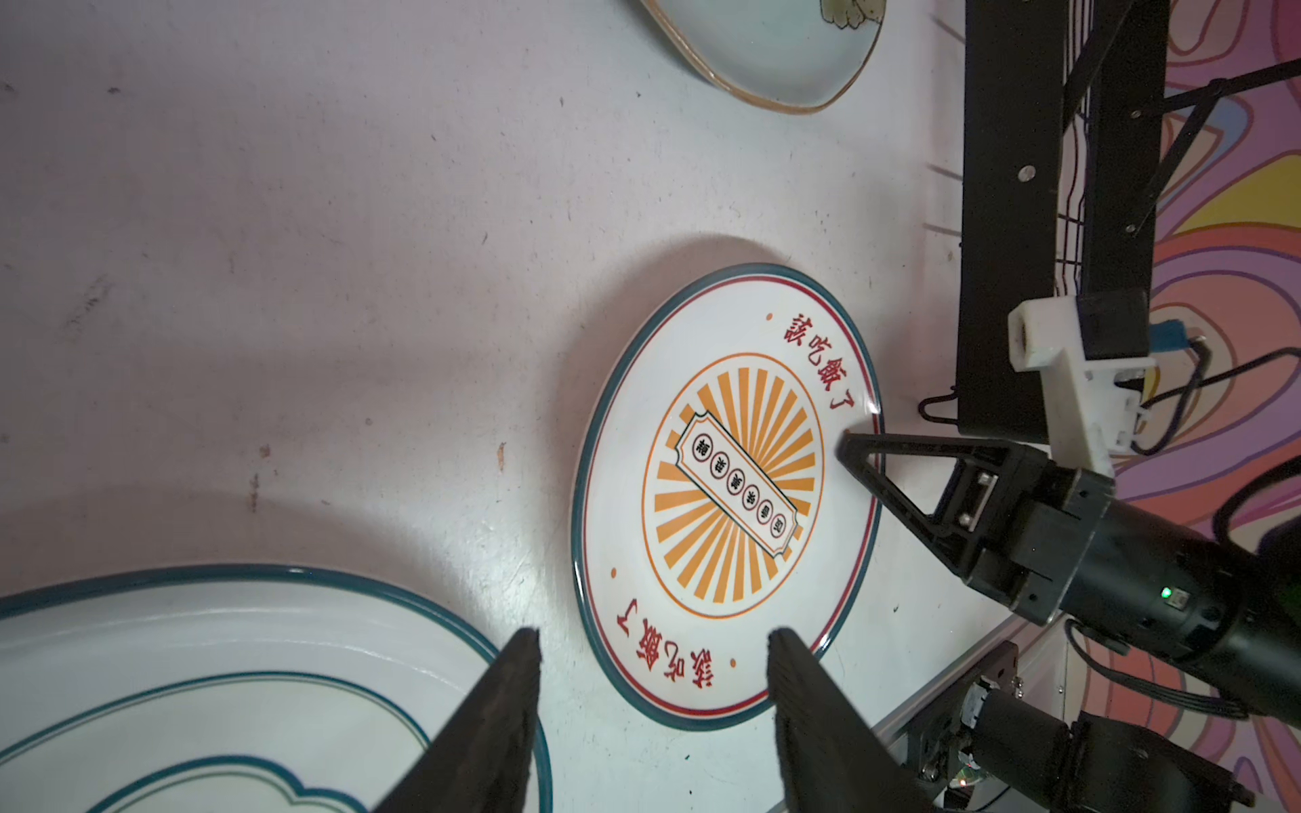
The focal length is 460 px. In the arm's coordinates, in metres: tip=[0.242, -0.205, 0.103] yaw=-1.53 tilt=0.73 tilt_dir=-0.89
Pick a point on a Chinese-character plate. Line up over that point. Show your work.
Chinese-character plate: pixel (725, 520)
Where the gripper would land: (511, 534)
Offset right in the picture ≈ 0.103 m
Offset up in the picture ≈ -0.012 m, after correcting for the viewing angle (in raw pixels, the point is above the landing spot)
Picture right, in the arm's axes = (cos(yaw), sin(yaw)) = (cos(-1.53), sin(-1.53)) = (0.041, -0.999)
Picture up, in the arm's axes = (-sin(yaw), cos(yaw)) = (0.999, 0.041)
Move = offset right × picture right + offset up × picture up = 0.103 × (0.041, -0.999) + (-0.012) × (0.999, 0.041) = (-0.008, -0.103) m
Goal = tip + move = (0.242, -0.205) + (-0.008, -0.103) = (0.234, -0.308) m
Length of the move = √((-0.008)² + (-0.103)²) = 0.103 m
Lined up to begin with (within 0.02 m)? 0.103 ≥ 0.02, so no
